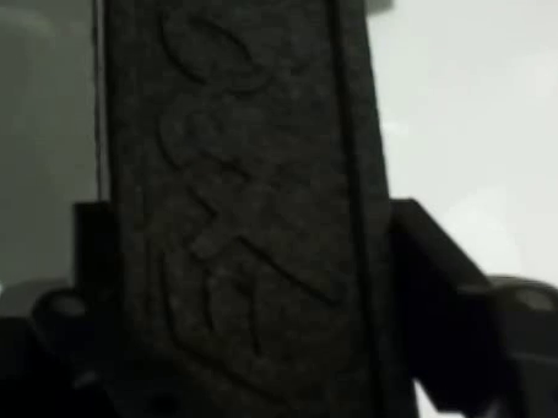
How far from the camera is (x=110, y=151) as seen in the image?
0.15 metres

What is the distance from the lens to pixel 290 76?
16.1cm

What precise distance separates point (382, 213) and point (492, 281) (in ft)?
0.08

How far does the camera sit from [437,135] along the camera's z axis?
357 mm

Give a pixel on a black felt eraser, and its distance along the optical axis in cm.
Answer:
(249, 152), 15.5 cm

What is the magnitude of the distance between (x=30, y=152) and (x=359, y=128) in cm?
16.4

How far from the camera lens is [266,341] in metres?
0.15

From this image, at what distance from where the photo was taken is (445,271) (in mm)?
146

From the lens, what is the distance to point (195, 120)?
0.15 m

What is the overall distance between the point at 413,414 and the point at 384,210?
0.109ft

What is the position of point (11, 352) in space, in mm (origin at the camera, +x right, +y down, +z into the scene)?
(-35, 19, 116)

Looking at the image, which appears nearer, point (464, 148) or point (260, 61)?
point (260, 61)

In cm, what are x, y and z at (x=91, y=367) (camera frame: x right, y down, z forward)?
(-2.1, 1.8, 10.1)

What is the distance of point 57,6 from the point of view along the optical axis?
330mm

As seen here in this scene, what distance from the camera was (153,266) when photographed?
14.7 centimetres

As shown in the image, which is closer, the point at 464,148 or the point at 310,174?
the point at 310,174

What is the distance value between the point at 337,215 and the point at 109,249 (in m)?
0.04
